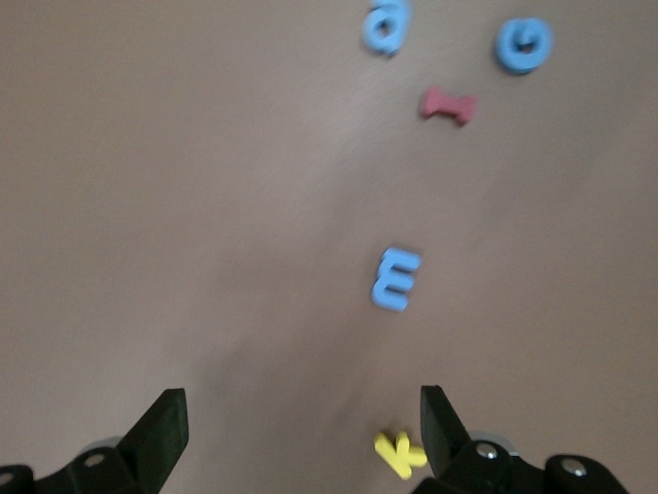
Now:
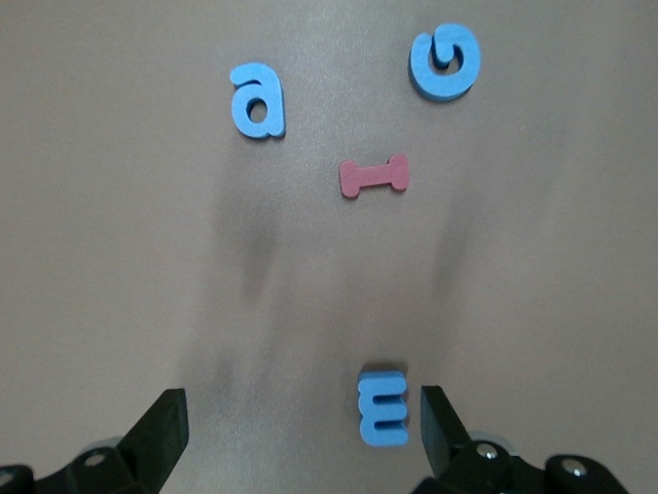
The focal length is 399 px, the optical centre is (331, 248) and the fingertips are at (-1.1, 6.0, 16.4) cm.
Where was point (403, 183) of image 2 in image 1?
[468, 116]
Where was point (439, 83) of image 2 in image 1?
[512, 57]
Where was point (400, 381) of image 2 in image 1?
[414, 261]
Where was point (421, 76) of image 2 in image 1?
[501, 48]
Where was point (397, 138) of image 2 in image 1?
[471, 87]
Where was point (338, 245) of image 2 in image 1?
[402, 149]
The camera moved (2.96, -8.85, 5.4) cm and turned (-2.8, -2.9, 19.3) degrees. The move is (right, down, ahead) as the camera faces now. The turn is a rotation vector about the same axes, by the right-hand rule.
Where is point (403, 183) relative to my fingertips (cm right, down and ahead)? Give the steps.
Same point in image 1: (468, 116)
Lens distortion: small
With the camera's turn undone = (468, 116) rotated by (2.8, 2.9, -19.3) degrees = (437, 49)
Shift in y = 49 - 183 = -134 px
Pixels from centre = 49 - 248 = -199 px
Depth = (focal length · move down - pixels from centre · move ahead) / shift = (399 · (-8.85) - (-199) · 5.4) / (-134) = (-3531.15 - (-1074.6)) / (-134) = -2456.55 / (-134) = 18.3 cm
Right of the camera = (x - centre x) · depth / focal length = (403 - 331) · 18.3 / 399 = 3.3 cm
Down from the camera = (y - centre y) · depth / focal length = (183 - 248) · 18.3 / 399 = -3.0 cm
From the fingertips = (right, down, depth) - fingertips = (3.3, -3.0, 18.3) - (-1.1, 6.0, 16.4) = (4.4, -9.0, 1.9) cm
Between the fingers? no
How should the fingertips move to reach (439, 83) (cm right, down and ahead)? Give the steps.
Same point in image 1: (512, 57)
Lens distortion: small
With the camera's turn undone = (512, 57) rotated by (2.8, 2.9, -19.3) degrees = (461, -27)
Shift in y = -27 - 83 = -110 px
Pixels from centre = -27 - 248 = -275 px
Depth = (focal length · move down - pixels from centre · move ahead) / shift = (399 · (-8.85) - (-275) · 5.4) / (-110) = (-3531.15 - (-1485)) / (-110) = -2046.15 / (-110) = 18.6 cm
Right of the camera = (x - centre x) · depth / focal length = (439 - 331) · 18.6 / 399 = 5.0 cm
Down from the camera = (y - centre y) · depth / focal length = (83 - 248) · 18.6 / 399 = -7.7 cm
From the fingertips = (right, down, depth) - fingertips = (5.0, -7.7, 18.6) - (-1.1, 6.0, 16.4) = (6.1, -13.7, 2.2) cm
Between the fingers? no
